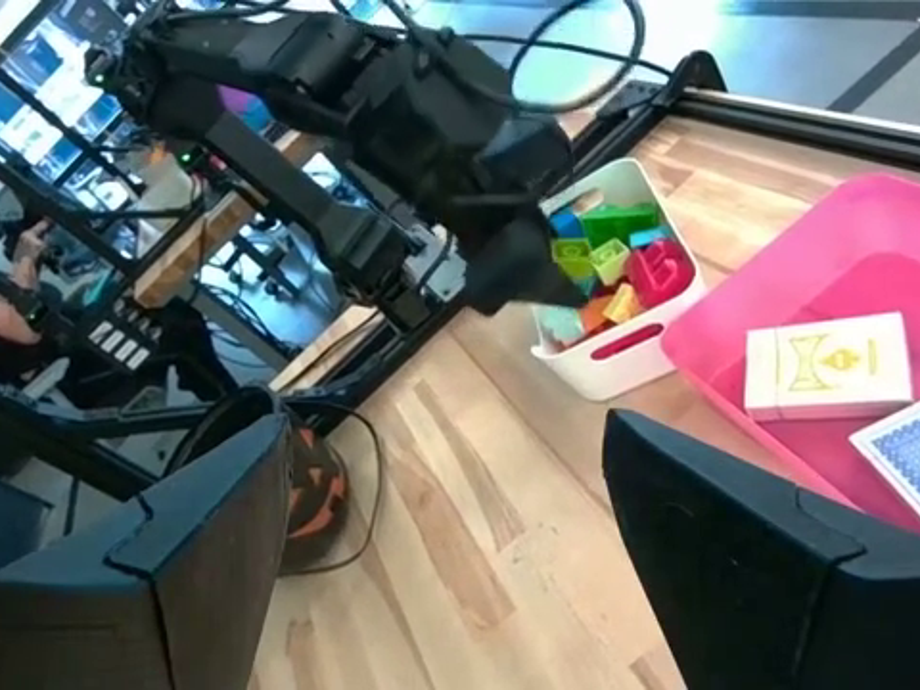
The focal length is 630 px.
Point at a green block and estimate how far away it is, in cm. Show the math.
Position in the image: (610, 221)
Opposite edges: (583, 229), (660, 218)
Apparent size = √((660 − 583)² + (229 − 218)²) = 78 px
Actual size ≈ 6.7 cm
Distance from the camera = focal length × actual size / apparent size = 630 × 6.7 / 78 = 54.1 cm
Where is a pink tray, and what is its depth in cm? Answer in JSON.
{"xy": [899, 248], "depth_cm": 44.3}
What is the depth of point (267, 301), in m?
3.109
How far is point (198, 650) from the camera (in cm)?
6.9
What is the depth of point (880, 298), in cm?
43.4
